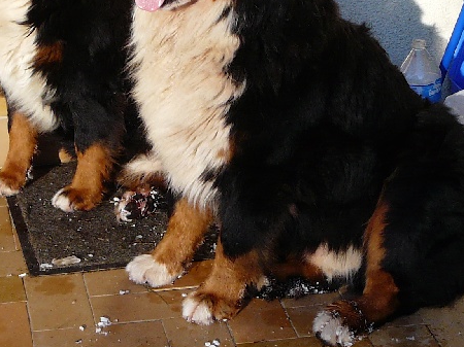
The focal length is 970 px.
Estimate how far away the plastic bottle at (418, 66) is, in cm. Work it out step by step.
Endpoints: (411, 46), (441, 98)
True size ≈ 23.3 cm
Apparent size = √((441 − 411)² + (98 − 46)²) = 60 px
Distance from the camera = focal length × true size / apparent size = 970 × 23.3 / 60 = 376.7 cm
